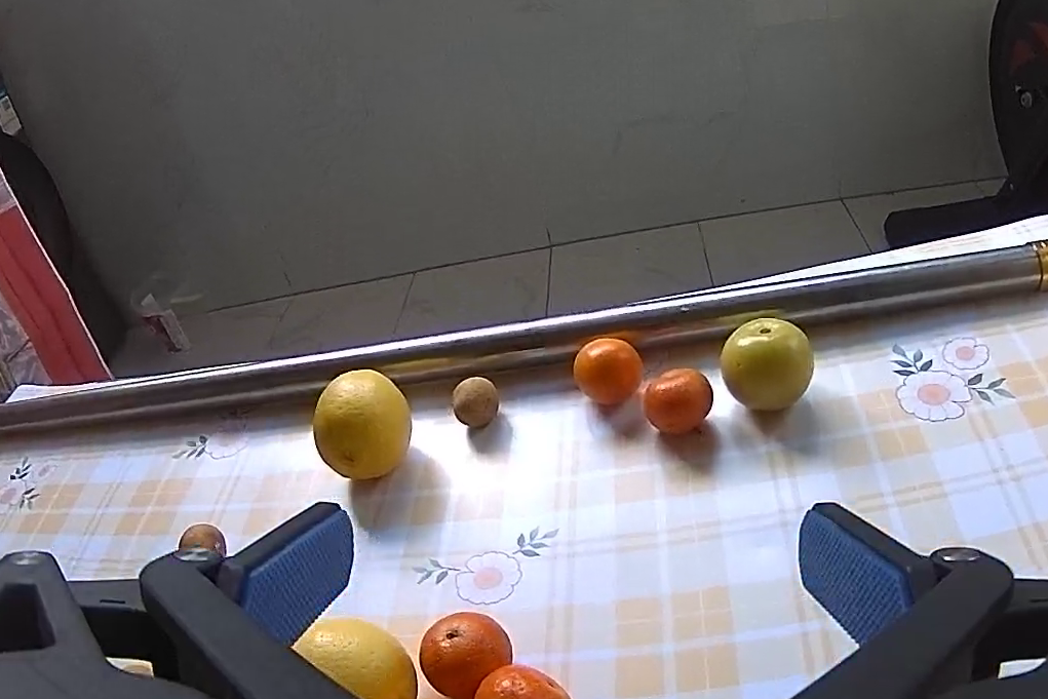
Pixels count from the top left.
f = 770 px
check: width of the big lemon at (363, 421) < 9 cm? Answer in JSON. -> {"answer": true}
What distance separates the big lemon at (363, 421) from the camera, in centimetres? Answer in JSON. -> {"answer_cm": 38.5}
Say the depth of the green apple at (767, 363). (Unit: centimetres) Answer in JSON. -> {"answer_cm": 36.7}
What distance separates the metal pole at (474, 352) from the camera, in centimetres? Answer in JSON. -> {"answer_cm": 45.6}
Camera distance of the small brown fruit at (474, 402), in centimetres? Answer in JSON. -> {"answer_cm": 42.0}
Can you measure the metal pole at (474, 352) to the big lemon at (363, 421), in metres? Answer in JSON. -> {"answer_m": 0.092}
